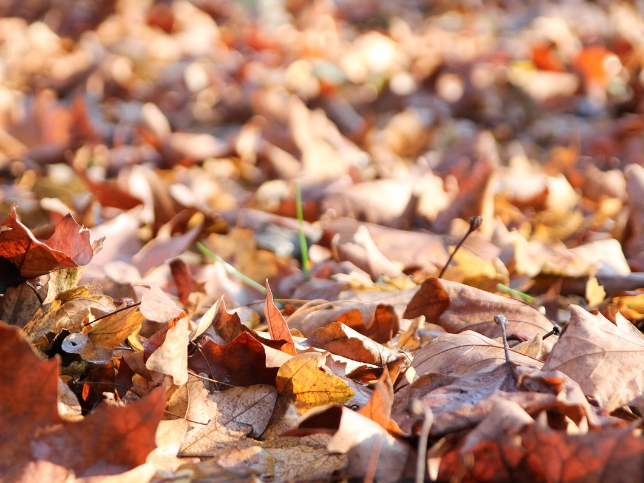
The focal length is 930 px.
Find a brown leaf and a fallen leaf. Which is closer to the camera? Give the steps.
Brown leaf: at (488, 391), depth: about 40.5 cm
Fallen leaf: at (465, 355), depth: about 45.4 cm
Comparison: 40.5 < 45.4
Closer: brown leaf
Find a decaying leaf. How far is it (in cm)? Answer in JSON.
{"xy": [225, 417], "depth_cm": 43.9}
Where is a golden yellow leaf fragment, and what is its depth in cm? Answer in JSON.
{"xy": [311, 382], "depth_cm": 43.1}
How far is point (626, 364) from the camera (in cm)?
42.7
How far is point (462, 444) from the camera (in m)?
0.37
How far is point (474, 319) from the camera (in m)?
0.52
